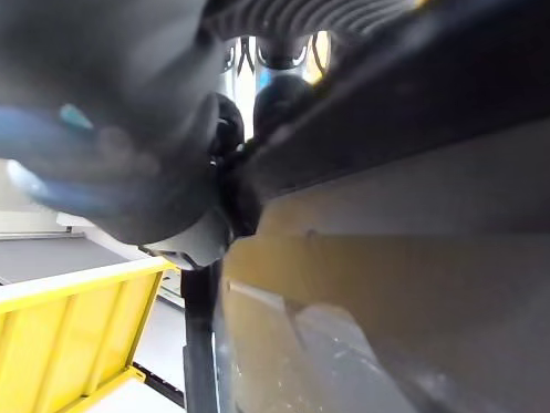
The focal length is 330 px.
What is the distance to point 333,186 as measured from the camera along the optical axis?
2.82 inches

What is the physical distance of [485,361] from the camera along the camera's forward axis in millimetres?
54

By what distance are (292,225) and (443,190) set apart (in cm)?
3.6

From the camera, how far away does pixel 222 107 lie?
0.109 m

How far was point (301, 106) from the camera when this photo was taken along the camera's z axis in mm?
65

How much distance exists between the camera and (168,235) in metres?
0.088

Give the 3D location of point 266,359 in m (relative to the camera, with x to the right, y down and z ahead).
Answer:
(-0.003, 0.046, 0.102)

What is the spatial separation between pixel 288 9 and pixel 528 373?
71 mm

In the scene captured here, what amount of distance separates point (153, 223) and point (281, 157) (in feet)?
0.116

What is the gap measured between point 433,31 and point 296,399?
0.091 metres

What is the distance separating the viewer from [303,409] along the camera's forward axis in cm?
9.1

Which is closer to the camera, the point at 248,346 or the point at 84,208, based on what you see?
the point at 84,208

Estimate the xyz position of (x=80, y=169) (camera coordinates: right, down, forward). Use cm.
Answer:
(-3.6, -0.7, 5.9)

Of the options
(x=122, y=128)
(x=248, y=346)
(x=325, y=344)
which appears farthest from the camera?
(x=248, y=346)

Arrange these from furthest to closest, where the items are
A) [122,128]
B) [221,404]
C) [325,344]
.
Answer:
[221,404]
[325,344]
[122,128]

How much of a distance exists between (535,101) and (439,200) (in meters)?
0.018

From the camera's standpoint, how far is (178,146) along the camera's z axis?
0.219 feet

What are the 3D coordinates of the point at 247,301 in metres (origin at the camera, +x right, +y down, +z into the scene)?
(-0.009, 0.030, 0.105)

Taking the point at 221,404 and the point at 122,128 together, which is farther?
the point at 221,404

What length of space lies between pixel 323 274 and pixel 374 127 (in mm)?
34

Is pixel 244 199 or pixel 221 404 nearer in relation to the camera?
pixel 244 199

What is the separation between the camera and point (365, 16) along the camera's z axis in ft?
0.226

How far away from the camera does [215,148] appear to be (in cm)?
10.2
